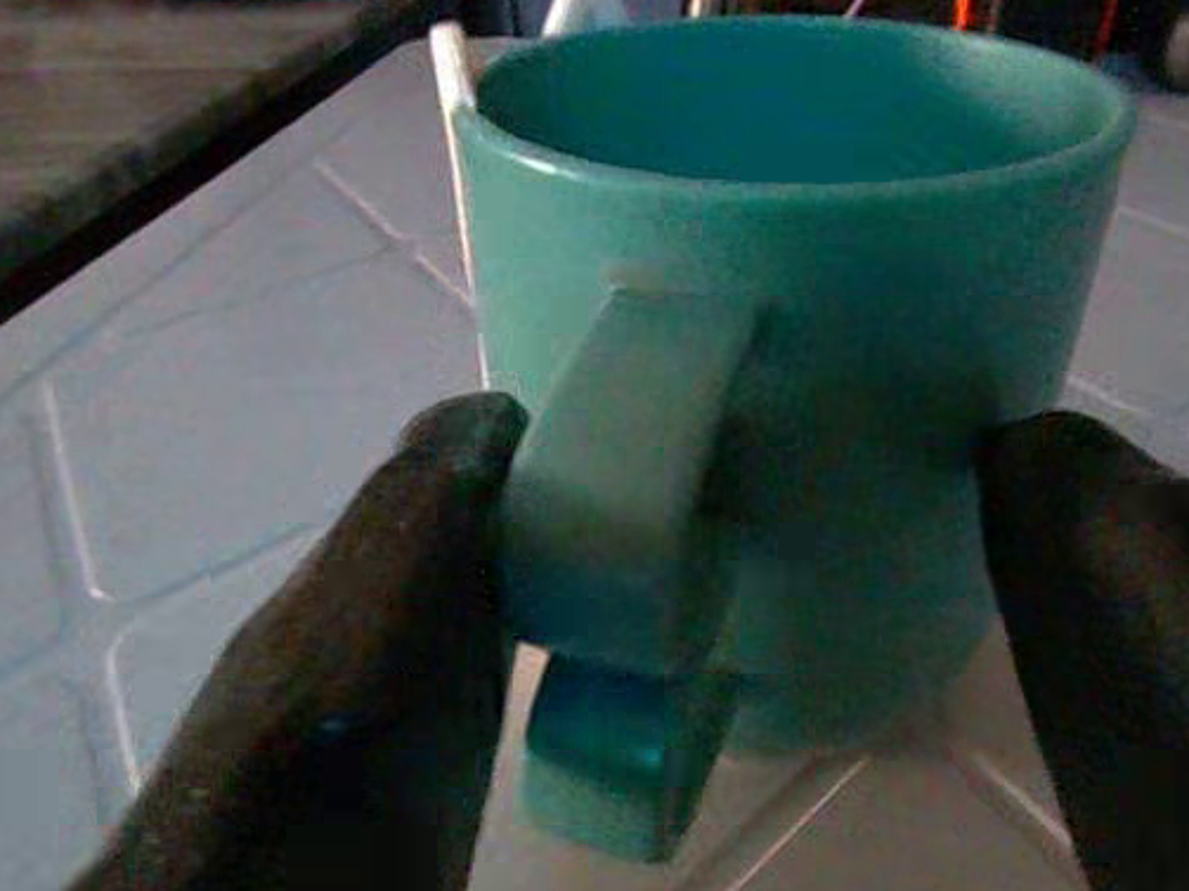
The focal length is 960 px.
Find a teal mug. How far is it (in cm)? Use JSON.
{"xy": [783, 254], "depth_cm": 8.4}
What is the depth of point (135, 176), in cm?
38.0
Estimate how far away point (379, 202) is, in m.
0.336
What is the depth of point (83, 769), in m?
0.144
